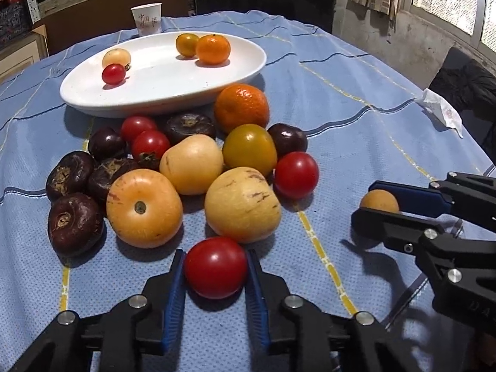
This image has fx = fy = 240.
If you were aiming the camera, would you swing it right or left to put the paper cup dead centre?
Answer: left
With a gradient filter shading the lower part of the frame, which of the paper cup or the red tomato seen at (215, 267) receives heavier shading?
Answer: the red tomato
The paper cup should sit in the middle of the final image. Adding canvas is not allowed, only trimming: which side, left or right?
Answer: right
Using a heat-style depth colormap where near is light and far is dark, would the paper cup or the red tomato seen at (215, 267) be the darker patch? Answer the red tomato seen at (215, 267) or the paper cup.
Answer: the paper cup
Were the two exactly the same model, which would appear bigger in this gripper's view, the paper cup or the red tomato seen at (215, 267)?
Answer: the red tomato
